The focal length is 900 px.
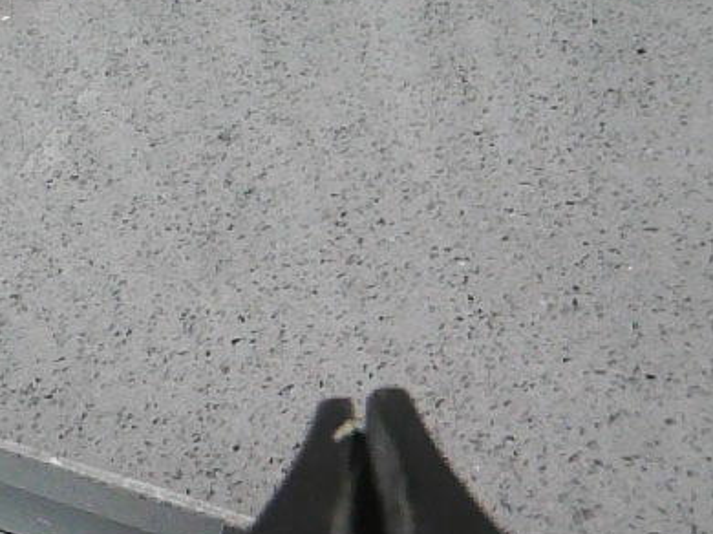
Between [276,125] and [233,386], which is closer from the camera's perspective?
[233,386]

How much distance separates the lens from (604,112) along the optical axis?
1.087ft

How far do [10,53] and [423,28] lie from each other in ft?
0.679

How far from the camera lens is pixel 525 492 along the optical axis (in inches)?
9.84

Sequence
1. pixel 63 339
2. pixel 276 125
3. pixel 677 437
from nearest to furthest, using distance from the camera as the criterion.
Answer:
pixel 677 437 < pixel 63 339 < pixel 276 125

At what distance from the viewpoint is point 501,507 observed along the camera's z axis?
0.817 ft

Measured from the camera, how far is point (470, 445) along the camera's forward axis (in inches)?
10.30

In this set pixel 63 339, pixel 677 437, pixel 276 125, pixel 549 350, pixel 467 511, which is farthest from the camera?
pixel 276 125

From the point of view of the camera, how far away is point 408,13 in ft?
1.294

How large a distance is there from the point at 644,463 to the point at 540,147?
4.96 inches

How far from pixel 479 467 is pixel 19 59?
12.20 inches

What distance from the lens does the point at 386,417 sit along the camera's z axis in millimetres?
105

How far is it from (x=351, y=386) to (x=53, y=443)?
3.85 inches

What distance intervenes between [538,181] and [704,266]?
0.064 m

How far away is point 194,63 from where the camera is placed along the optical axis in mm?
405

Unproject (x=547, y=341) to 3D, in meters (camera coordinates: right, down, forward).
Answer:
(0.058, 0.023, 0.277)

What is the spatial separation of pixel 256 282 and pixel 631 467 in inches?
5.43

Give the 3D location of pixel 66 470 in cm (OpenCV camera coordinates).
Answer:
(-9.1, 6.4, 28.8)

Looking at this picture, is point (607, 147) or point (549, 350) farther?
point (607, 147)

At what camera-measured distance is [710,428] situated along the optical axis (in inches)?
9.84

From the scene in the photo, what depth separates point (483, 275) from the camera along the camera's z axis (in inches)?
11.71

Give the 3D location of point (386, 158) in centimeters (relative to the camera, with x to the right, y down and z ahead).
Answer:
(1.2, -4.2, 34.1)

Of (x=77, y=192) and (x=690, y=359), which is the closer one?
(x=690, y=359)
